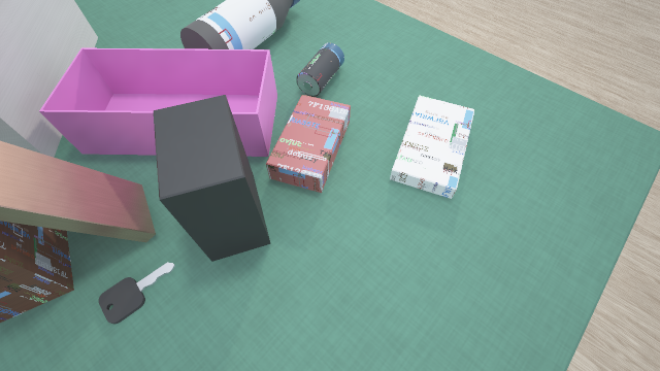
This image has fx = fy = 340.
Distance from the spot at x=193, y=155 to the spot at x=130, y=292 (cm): 11.4 cm
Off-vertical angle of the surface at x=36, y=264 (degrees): 0°
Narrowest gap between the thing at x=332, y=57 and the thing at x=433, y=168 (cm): 8.2 cm
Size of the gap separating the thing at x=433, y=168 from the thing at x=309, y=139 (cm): 4.8 cm
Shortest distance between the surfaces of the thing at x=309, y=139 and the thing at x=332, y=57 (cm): 1.9 cm
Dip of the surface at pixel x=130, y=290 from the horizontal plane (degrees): 0°
